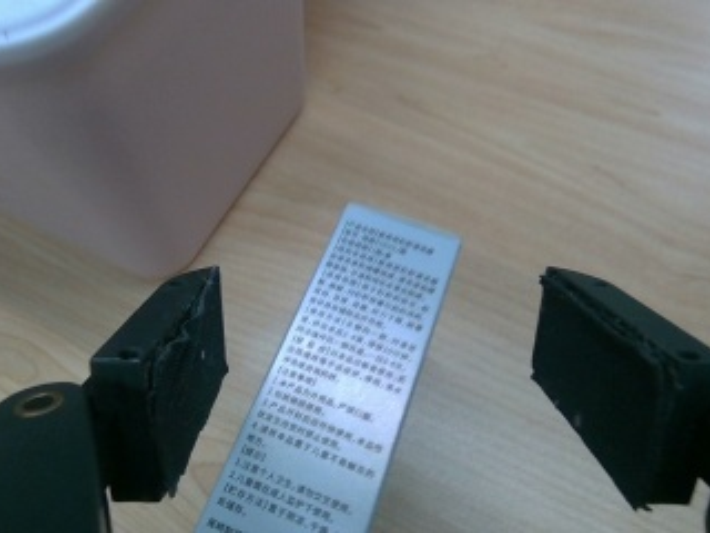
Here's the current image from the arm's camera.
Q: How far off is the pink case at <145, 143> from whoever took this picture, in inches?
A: around 6.4 inches
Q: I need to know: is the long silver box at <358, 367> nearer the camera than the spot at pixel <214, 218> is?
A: yes
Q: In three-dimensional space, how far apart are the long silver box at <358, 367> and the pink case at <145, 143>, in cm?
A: around 10.7 centimetres
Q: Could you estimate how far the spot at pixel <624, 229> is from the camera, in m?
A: around 0.244 metres
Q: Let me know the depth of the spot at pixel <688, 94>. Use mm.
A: around 291 millimetres
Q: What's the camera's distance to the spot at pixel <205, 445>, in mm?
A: around 190 millimetres
